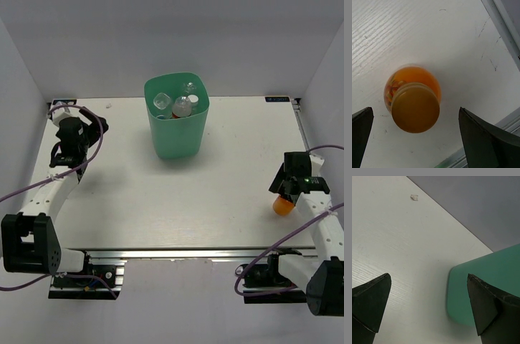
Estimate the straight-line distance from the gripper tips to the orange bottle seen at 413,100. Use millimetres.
The orange bottle seen at 413,100 is 15 millimeters away.
